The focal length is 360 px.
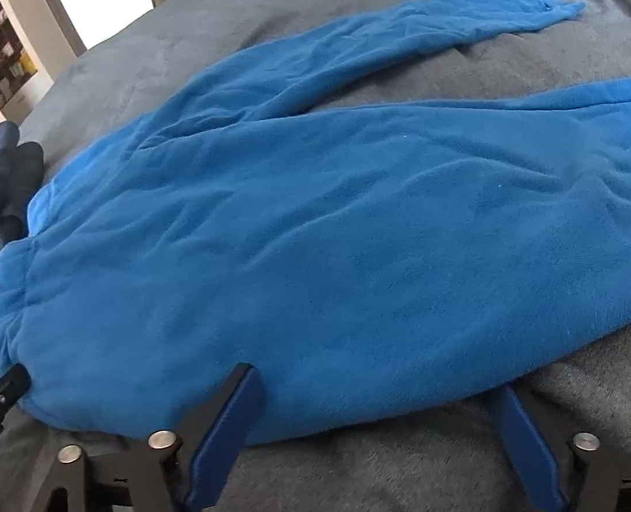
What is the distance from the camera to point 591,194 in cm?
10.1

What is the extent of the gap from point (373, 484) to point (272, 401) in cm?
4.2

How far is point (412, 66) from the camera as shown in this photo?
227 millimetres

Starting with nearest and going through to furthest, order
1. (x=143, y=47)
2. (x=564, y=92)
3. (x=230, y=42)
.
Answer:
(x=564, y=92), (x=230, y=42), (x=143, y=47)

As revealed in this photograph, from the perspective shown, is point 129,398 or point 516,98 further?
point 516,98

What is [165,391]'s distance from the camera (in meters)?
0.122

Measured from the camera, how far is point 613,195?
0.326ft

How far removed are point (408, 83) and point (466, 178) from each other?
0.123 metres

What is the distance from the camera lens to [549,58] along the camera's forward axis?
19.2cm

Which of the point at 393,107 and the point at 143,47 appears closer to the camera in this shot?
the point at 393,107

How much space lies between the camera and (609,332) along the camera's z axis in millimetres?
79

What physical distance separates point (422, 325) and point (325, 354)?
1.30 inches

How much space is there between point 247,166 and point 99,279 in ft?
0.335

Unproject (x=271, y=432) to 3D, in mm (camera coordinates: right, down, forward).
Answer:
(-16, 58, 109)

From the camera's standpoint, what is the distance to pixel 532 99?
0.534 feet

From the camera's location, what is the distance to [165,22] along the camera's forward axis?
714 millimetres

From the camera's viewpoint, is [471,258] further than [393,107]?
No

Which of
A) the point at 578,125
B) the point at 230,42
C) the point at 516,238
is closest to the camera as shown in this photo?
the point at 516,238

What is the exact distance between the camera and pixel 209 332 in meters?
0.131

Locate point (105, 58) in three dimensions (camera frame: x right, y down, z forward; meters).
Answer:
(-0.615, -0.546, 0.763)

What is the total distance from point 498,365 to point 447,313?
0.023m

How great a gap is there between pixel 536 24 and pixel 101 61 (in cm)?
103.4

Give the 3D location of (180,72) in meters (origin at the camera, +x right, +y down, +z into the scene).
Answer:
(-0.176, -0.227, 0.383)
